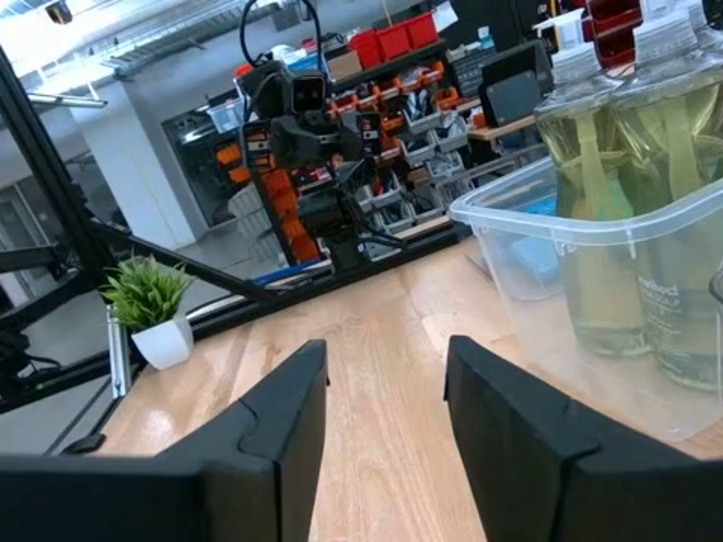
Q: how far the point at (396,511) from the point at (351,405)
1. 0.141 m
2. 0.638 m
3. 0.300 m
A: 1
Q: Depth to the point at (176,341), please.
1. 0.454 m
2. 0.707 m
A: 2
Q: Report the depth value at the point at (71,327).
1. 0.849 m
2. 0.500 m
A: 1
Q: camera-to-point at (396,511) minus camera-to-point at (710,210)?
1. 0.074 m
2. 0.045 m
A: 1
